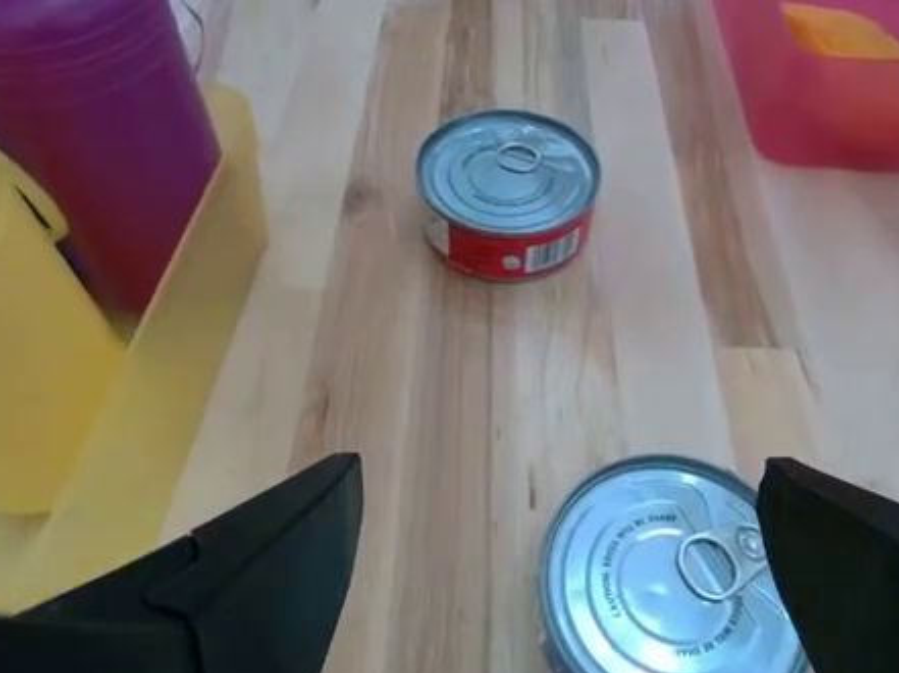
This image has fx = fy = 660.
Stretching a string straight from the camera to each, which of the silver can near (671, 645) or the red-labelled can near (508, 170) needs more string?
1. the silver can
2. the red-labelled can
2. the red-labelled can
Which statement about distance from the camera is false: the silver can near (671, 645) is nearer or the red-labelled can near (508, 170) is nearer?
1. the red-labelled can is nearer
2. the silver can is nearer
1. the red-labelled can is nearer
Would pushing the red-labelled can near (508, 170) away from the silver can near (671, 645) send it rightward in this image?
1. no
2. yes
1. no
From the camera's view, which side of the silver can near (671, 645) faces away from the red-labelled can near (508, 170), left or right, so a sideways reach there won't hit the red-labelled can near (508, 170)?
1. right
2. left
1. right
